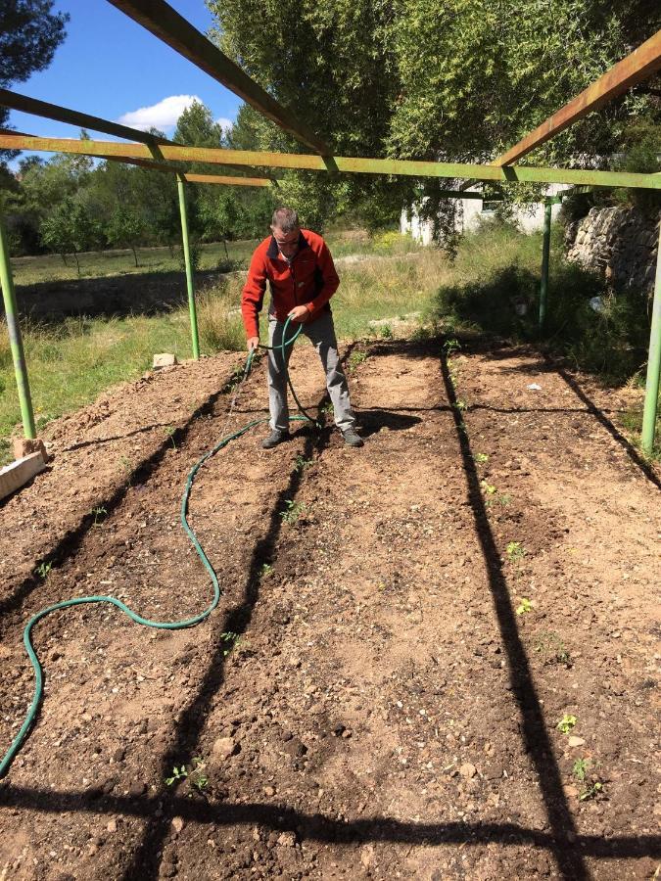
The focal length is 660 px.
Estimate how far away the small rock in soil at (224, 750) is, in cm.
273.0
